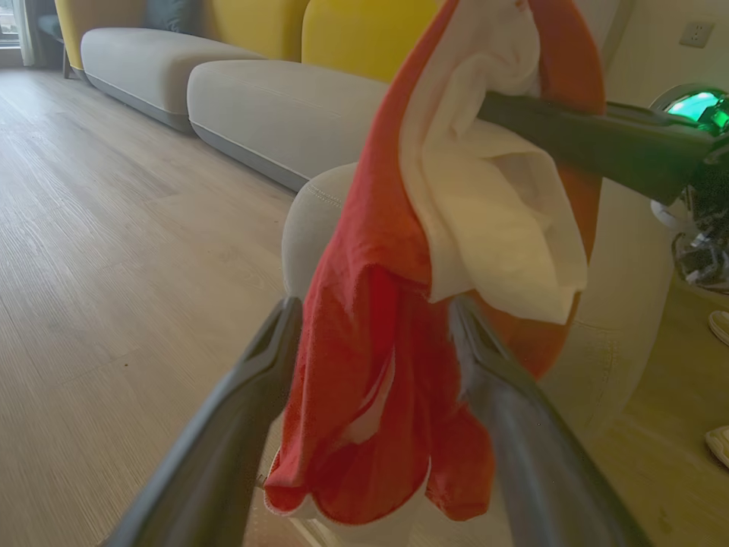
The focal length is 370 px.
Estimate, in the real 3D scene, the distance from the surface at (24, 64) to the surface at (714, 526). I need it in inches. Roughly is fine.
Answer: 162
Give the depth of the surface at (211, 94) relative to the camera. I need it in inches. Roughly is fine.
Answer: 55
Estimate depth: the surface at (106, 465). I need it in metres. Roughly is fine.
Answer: 0.55
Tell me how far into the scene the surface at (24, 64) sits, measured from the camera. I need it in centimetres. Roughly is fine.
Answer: 262
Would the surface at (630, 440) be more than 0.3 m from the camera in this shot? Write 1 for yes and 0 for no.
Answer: 1
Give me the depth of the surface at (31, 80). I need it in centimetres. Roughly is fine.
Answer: 229
